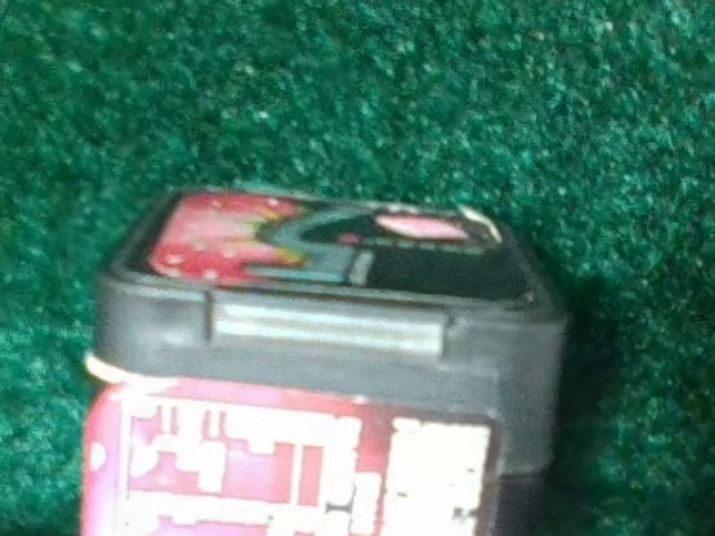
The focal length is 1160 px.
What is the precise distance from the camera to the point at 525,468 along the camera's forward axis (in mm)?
97

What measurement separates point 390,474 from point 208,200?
0.134ft

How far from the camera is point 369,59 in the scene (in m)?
0.131

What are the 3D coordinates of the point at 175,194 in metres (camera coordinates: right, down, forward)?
(-0.020, -0.008, 0.126)

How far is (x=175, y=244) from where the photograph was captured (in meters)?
0.104

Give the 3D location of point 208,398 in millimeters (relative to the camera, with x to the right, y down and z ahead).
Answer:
(-12, 11, 93)

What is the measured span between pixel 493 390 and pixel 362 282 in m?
0.014

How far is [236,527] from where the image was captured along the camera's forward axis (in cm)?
9.7

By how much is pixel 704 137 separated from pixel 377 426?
0.065 meters

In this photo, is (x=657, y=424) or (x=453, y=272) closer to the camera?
(x=453, y=272)

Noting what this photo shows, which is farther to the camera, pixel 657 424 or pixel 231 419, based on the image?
pixel 657 424

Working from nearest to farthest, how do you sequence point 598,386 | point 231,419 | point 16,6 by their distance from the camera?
1. point 231,419
2. point 16,6
3. point 598,386

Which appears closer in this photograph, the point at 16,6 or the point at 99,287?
the point at 99,287

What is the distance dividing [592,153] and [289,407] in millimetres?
59

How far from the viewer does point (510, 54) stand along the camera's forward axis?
0.133m

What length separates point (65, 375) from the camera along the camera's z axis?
135mm

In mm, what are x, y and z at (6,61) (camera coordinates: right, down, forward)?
(-38, -22, 125)

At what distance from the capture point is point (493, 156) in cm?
13.5

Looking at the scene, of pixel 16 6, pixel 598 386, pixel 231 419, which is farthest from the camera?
pixel 598 386

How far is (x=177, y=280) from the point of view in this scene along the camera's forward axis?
0.093 m

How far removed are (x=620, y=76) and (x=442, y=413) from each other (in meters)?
0.057

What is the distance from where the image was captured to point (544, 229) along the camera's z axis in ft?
0.454
